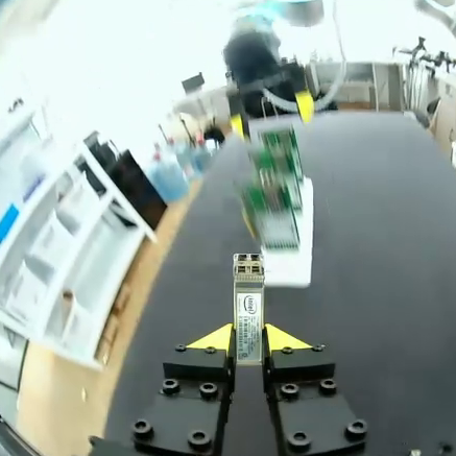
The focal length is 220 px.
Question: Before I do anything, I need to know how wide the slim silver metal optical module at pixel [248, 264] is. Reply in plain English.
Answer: roughly 0.6 inches

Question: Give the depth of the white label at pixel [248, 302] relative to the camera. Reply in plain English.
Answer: 4.0 inches, roughly.

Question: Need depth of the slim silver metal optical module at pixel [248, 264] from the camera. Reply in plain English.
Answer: 4.1 inches from the camera.

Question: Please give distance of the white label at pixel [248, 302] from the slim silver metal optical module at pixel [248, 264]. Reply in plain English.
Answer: Around 0.7 inches.

